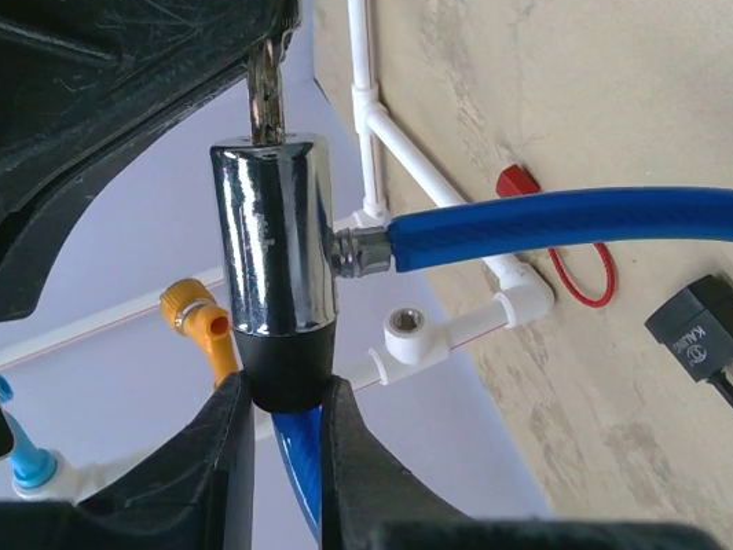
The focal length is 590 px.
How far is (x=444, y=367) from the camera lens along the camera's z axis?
841mm

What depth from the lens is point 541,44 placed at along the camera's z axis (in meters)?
0.439

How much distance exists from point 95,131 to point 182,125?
0.943 m

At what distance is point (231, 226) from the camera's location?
4.52 inches

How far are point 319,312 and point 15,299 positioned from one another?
3.77 inches

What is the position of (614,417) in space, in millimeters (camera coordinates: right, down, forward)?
(213, 124, 524)

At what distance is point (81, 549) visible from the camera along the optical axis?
34 mm

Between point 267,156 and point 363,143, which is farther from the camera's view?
point 363,143

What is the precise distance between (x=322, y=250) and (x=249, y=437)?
0.039 metres

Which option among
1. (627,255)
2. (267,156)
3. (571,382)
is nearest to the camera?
(267,156)

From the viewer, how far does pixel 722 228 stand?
127 millimetres

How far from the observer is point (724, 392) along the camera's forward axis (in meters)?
0.369

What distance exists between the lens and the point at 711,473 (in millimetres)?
430

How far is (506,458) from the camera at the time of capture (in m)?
0.796

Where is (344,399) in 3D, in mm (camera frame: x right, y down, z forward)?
(-5, 26, 122)

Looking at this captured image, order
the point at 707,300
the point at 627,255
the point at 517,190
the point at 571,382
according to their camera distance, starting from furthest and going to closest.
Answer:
the point at 571,382 → the point at 517,190 → the point at 627,255 → the point at 707,300

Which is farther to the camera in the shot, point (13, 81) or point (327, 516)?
point (13, 81)

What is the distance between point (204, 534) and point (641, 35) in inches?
14.92

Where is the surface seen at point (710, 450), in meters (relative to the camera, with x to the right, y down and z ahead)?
(0.237, 0.122, 0.421)

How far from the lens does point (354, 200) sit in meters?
0.954

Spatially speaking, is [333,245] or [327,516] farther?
[333,245]

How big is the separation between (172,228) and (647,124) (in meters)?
0.710

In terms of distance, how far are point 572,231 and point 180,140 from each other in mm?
950
